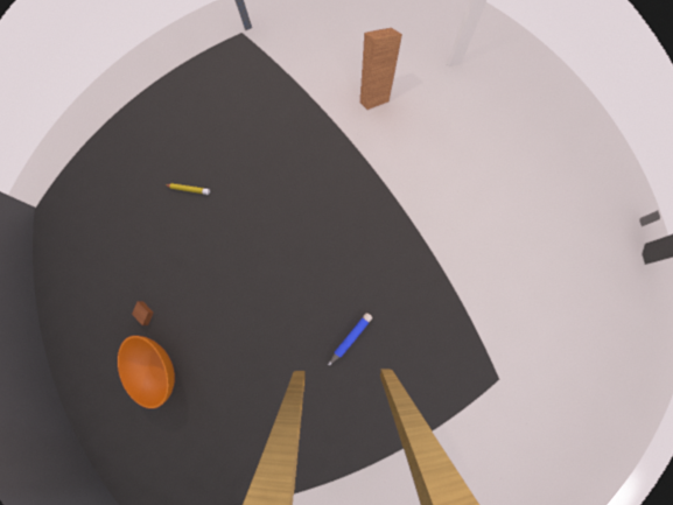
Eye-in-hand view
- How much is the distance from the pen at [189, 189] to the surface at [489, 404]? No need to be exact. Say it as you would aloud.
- one hundred fifty-six centimetres
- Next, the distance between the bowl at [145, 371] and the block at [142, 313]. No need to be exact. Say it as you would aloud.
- eleven centimetres
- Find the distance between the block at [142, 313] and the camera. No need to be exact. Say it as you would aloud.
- thirty-three centimetres
